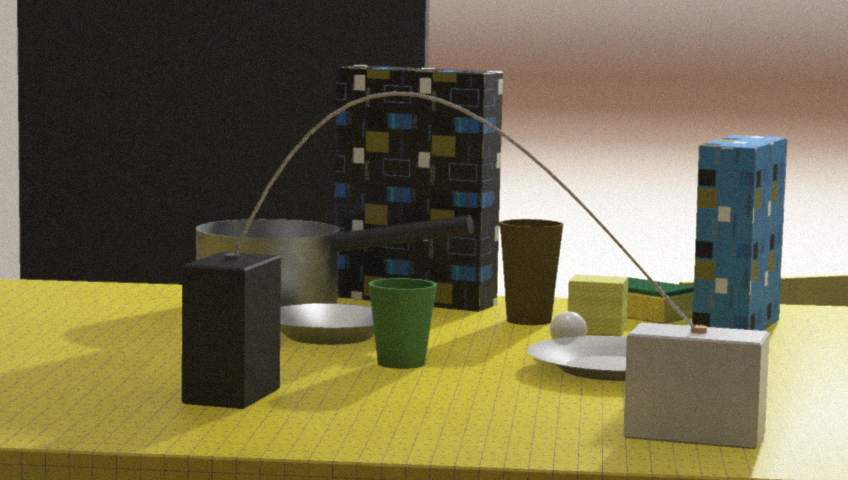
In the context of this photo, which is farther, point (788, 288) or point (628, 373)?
point (788, 288)

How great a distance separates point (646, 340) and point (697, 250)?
1.629 ft

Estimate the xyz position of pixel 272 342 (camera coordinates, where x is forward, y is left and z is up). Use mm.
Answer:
(1857, 144, -97)

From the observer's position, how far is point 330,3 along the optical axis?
398.8cm

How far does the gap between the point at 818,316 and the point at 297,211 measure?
6.138ft

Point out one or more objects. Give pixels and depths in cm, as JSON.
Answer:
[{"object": "cup", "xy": [530, 268], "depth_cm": 223.0}, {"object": "plate", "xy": [327, 318], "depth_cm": 220.6}]

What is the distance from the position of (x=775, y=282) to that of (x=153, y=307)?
72.9 cm

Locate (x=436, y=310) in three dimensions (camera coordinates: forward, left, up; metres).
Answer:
(2.331, -0.015, -0.084)

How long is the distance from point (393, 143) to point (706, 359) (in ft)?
2.469

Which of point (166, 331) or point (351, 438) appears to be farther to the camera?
point (166, 331)

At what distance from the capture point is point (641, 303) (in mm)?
2285

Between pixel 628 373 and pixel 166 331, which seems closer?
pixel 628 373

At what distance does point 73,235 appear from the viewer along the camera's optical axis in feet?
13.459

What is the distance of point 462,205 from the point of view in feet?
7.604

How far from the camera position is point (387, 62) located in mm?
3994

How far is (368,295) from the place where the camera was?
2387 mm

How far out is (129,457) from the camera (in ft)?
5.353

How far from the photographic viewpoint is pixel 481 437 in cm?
170.9
